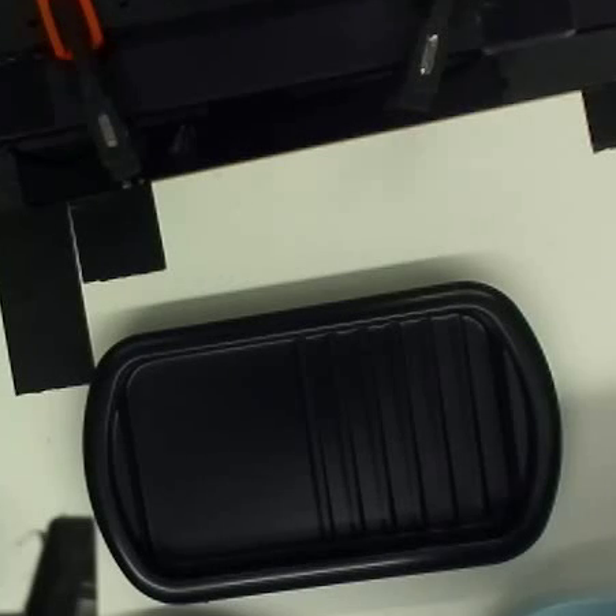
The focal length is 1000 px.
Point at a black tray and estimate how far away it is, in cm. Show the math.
Position in the image: (324, 439)
Edge pixels: (88, 478), (557, 411)
Apparent span = √((557 − 88)² + (478 − 411)²) = 474 px
Physical span ≈ 26.1 cm
Distance = focal length × physical span ÷ apparent span = 1000 × 26.1 ÷ 474 = 55.1 cm
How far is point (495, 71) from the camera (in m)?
0.583
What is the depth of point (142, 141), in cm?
58.9
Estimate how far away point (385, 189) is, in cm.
55.9
